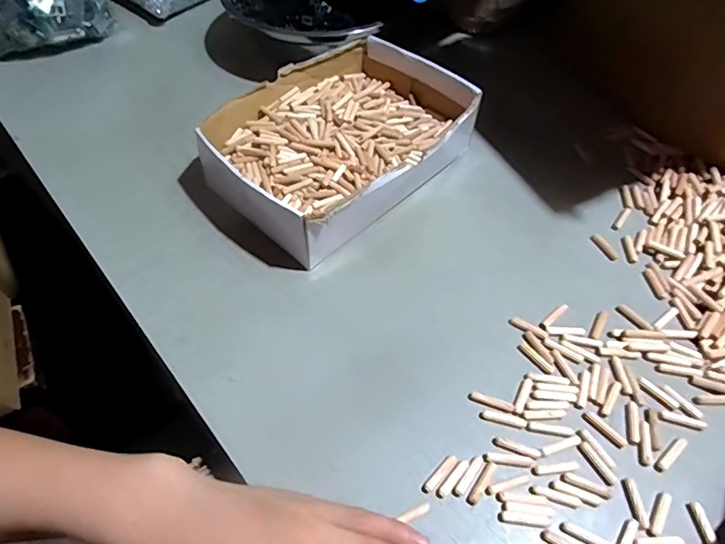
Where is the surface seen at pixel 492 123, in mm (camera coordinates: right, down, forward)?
(179, -206, 694)

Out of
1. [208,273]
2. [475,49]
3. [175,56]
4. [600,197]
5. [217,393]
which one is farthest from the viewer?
[475,49]

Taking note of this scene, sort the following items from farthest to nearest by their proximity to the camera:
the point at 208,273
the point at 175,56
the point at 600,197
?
the point at 175,56, the point at 600,197, the point at 208,273

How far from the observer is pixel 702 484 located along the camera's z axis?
0.329 m

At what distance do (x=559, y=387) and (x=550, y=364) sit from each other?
0.061ft

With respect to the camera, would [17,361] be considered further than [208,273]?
Yes

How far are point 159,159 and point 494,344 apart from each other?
0.376 metres

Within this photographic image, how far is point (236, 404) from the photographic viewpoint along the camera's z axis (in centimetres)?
34.4

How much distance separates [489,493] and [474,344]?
4.27 inches

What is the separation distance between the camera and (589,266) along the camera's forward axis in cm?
43.3

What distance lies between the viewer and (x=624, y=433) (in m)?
0.346

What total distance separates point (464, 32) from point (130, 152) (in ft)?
1.493

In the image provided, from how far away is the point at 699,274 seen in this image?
1.384ft

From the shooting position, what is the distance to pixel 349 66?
54.9 cm

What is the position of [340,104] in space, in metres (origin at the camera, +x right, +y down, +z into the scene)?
(-0.023, -0.175, 0.509)

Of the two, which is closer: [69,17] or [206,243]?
[206,243]

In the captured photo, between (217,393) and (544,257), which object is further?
(544,257)

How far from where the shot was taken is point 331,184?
449 millimetres

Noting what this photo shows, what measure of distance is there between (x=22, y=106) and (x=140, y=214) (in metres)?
0.254

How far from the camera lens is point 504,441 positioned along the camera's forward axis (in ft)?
1.111

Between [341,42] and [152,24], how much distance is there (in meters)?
0.324

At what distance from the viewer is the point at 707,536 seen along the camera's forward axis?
12.03 inches

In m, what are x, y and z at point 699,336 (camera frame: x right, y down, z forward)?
(0.253, 0.048, 0.388)
